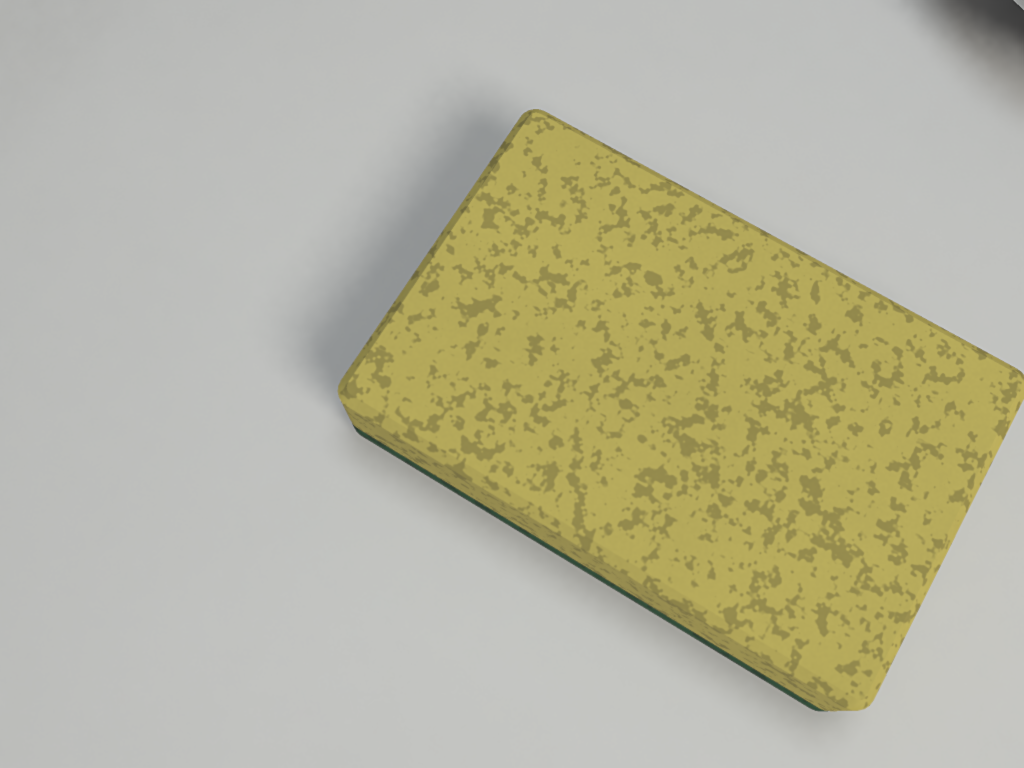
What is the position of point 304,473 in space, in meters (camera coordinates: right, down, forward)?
(-0.044, 0.019, 0.239)

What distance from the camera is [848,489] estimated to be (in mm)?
212

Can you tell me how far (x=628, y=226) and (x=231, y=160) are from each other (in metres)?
0.095

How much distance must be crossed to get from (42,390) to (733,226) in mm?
150

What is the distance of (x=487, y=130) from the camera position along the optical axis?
10.33 inches

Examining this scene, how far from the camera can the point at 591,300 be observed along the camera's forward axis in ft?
0.728

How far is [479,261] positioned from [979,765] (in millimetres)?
140

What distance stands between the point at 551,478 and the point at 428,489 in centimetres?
3.7

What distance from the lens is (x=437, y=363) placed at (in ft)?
0.715

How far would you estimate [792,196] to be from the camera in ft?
0.848

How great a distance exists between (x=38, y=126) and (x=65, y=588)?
0.350 feet

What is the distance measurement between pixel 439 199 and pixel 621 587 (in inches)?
3.79

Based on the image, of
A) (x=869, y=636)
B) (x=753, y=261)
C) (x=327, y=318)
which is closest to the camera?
(x=869, y=636)

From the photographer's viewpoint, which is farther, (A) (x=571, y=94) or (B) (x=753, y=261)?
(A) (x=571, y=94)

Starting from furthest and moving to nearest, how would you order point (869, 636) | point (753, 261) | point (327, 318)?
point (327, 318) → point (753, 261) → point (869, 636)

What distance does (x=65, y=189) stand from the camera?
257 millimetres

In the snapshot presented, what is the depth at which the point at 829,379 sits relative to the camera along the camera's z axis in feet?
0.714

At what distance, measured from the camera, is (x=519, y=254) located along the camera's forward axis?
0.224 meters

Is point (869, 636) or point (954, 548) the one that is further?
point (954, 548)

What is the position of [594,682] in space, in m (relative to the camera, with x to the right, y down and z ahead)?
(0.017, 0.060, 0.228)

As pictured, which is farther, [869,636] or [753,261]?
[753,261]

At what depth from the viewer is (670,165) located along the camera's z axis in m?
0.260

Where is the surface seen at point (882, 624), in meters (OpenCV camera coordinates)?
(0.067, 0.043, 0.205)
